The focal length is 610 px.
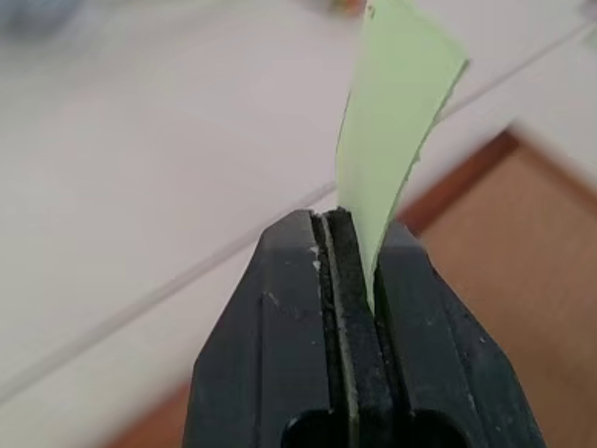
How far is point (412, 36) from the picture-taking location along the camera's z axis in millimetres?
73

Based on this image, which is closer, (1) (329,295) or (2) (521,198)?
(1) (329,295)

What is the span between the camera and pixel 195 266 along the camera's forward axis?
321mm

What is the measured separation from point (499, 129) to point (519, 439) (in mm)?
453

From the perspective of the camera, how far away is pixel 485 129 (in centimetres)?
47.4

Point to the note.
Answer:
(398, 100)

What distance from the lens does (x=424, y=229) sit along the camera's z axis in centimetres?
38.1

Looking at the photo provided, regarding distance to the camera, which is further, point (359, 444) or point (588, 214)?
point (588, 214)

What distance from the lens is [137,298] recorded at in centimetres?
30.0

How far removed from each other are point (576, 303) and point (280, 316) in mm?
357

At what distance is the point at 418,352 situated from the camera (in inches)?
2.52

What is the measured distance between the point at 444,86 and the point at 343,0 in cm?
47.1

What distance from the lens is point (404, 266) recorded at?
0.243 feet

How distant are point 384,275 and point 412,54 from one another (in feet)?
0.088

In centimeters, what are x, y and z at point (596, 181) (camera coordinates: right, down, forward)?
(23.0, -3.3, 47.3)

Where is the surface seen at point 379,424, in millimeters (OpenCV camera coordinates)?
(8, 19, 60)

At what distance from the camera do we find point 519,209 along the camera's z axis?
0.419 metres
